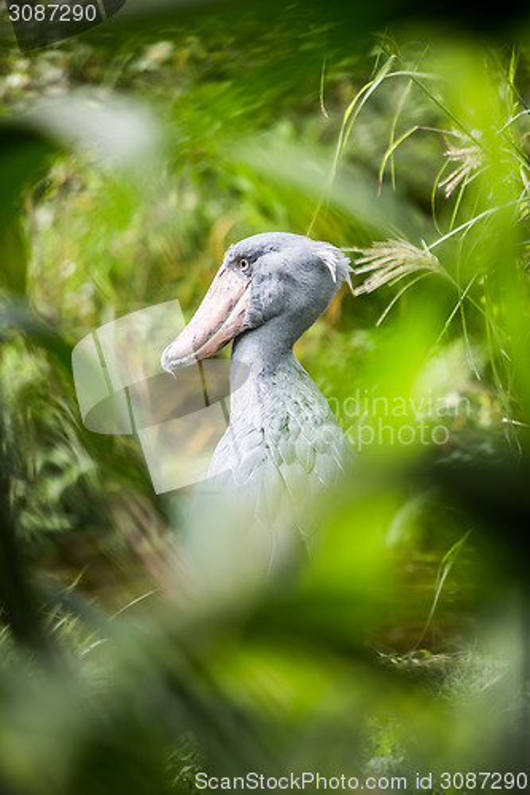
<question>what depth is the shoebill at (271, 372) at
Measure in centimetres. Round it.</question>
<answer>The estimated depth of the shoebill at (271, 372) from the camera is 221 cm.</answer>
